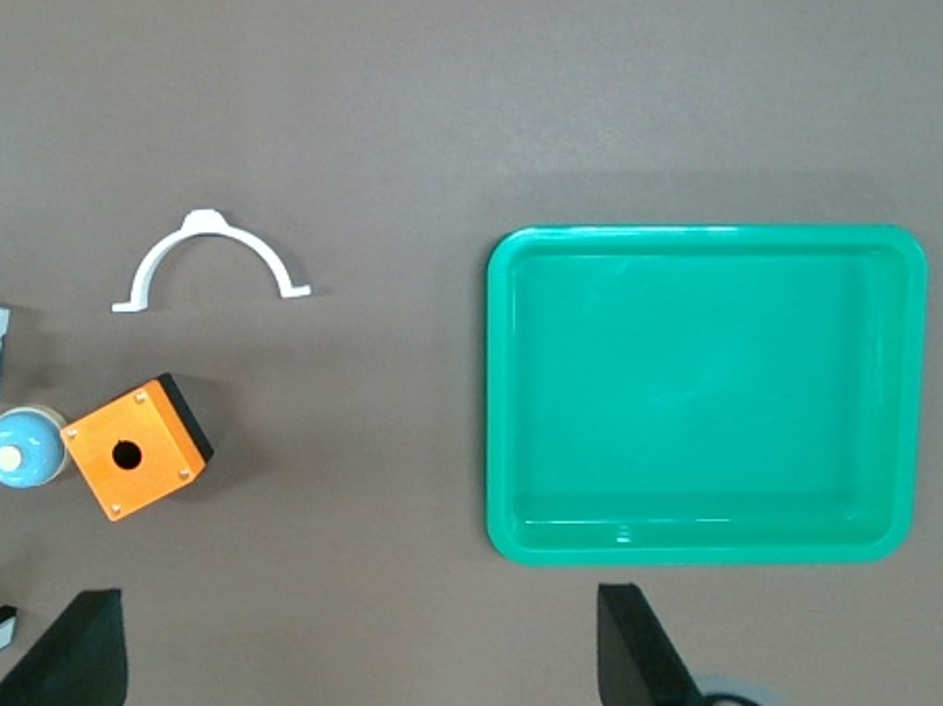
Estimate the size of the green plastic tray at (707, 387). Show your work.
Actual size ≈ 32.9 cm
Edges: (489, 395), (919, 395)
Apparent size = 919 − 489 = 430 px
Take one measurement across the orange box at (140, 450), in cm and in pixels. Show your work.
Actual size ≈ 7.7 cm
Edges: (114, 402), (165, 495)
Apparent size = √((165 − 114)² + (495 − 402)²) = 106 px
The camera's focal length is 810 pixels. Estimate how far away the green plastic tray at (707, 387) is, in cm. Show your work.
Depth = focal length × actual size / apparent size = 810 × 32.9 / 430 = 62.0 cm
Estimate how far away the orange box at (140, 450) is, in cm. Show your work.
Depth = focal length × actual size / apparent size = 810 × 7.7 / 106 = 58.8 cm
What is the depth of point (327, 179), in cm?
61.9
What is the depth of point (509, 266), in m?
0.60
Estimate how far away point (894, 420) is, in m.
0.62
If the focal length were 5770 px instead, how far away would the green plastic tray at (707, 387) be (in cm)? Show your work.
Depth = focal length × actual size / apparent size = 5770 × 32.9 / 430 = 441.5 cm
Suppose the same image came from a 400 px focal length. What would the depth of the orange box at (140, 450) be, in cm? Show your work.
Depth = focal length × actual size / apparent size = 400 × 7.7 / 106 = 29.1 cm
